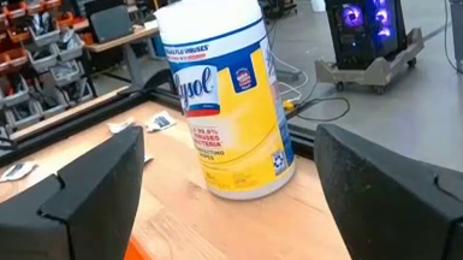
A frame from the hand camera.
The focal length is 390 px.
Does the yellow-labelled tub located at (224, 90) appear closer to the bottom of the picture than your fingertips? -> no
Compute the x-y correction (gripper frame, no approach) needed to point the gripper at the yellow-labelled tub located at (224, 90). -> 21mm right, 93mm down
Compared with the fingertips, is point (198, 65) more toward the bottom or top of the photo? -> top
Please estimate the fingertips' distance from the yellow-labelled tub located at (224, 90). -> 267mm
